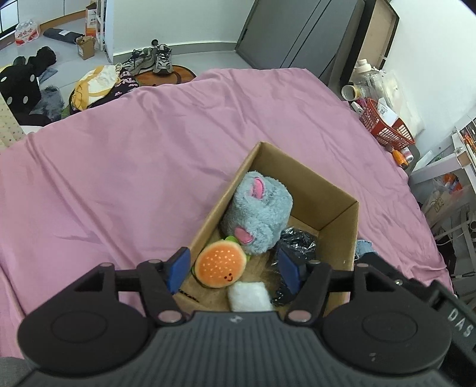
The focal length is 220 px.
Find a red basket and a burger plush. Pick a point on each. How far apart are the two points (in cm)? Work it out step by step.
Red basket: pixel (383, 125), depth ≈ 50.1 cm
Burger plush: pixel (220, 263), depth ≈ 22.3 cm
Difference across the image ≈ 51.6 cm
Depth difference = 50.1 - 22.3 = 27.8 cm
Straight-line distance = √(difference across the image² + depth difference²) = √(51.6² + 27.8²) = 58.6 cm
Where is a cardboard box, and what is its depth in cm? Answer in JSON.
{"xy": [309, 185], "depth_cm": 27.1}
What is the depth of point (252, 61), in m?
1.345
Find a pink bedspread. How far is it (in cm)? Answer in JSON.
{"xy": [148, 149], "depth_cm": 30.7}
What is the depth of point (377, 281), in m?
0.077
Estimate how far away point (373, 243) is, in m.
0.338
